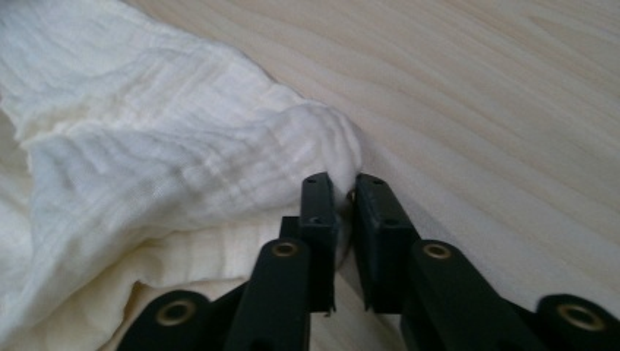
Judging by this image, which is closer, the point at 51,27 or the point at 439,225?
the point at 439,225

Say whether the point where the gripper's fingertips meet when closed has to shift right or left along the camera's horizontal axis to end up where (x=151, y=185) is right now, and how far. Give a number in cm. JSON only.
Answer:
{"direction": "left", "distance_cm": 6.1}

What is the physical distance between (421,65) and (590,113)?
0.215 feet

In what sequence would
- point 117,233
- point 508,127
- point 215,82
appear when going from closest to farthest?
1. point 117,233
2. point 508,127
3. point 215,82

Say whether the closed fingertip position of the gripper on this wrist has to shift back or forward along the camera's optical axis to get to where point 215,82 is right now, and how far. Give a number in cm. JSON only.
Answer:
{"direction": "forward", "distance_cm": 3.2}

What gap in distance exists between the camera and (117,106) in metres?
0.14

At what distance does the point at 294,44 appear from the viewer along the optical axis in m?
0.15

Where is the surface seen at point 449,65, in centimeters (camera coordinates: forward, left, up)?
(13.7, -6.1, 4.8)

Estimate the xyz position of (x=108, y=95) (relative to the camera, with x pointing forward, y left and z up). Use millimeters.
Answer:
(144, 92, 36)

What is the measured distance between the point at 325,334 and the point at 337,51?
118mm

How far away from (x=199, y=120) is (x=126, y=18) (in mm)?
87

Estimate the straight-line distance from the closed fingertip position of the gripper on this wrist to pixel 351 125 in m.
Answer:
0.03

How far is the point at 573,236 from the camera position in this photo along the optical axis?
4.12 inches

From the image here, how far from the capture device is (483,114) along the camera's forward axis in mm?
126

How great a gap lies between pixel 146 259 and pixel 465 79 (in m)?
0.14

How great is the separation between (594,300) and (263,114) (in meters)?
0.13

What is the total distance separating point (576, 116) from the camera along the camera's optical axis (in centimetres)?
12.1

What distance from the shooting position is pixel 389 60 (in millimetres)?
142

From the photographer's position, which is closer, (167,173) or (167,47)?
(167,173)

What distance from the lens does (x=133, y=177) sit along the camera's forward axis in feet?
0.35

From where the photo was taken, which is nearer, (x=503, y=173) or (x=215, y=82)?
(x=503, y=173)

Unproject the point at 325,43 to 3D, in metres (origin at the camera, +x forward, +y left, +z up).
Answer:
(0.150, -0.008, 0.063)

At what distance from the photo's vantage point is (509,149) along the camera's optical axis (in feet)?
0.39

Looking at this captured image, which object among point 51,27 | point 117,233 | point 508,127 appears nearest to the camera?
point 117,233

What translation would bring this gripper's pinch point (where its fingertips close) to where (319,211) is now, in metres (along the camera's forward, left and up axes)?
(-0.033, 0.006, -0.002)

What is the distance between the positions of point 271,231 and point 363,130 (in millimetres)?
55

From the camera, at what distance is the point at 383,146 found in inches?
4.97
